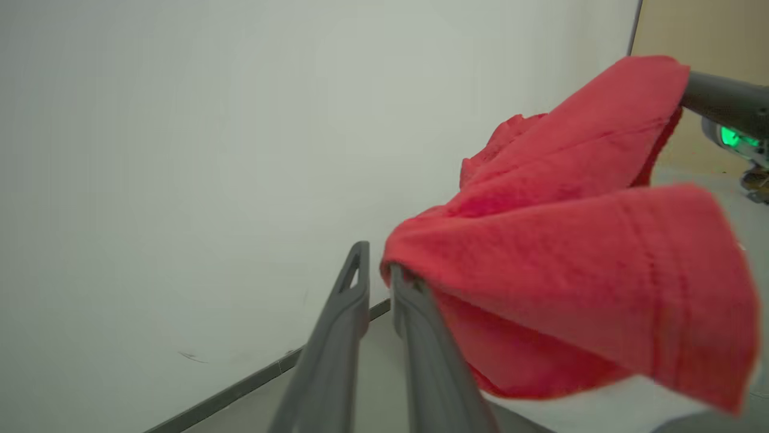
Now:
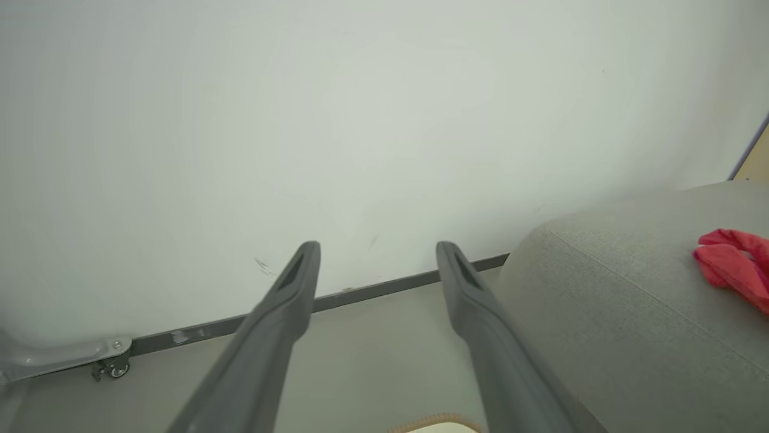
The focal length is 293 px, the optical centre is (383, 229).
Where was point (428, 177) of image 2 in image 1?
[349, 225]
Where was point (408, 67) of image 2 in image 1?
[308, 130]
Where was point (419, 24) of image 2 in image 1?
[311, 93]
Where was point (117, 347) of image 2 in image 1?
out of view
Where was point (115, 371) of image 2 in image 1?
out of view
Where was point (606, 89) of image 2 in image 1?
[489, 122]
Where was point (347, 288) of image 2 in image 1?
[289, 350]
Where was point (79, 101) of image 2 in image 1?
out of view
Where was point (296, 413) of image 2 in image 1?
out of view
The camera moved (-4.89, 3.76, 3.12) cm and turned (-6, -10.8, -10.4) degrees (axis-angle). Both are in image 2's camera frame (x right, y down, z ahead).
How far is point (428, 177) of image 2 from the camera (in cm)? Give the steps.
Same point in image 1: (349, 225)
Lens distortion: small
With the camera's turn undone = (349, 225) rotated by (6, 10.8, 10.4) degrees = (408, 193)
Disparity in x = 408 - 428 = -20 px
Pixels from centre = 408 - 383 = 25 px
Depth = (focal length * move right - pixels from centre * move ahead) / disparity = (293 * (-4.89) - 25 * 3.12) / (-20) = (-1432.77 - 78) / (-20) = -1510.77 / (-20) = 75.5 cm
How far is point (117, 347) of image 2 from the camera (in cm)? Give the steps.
Same point in image 1: out of view, so can't triangulate
Depth by eye: about 60.4 cm
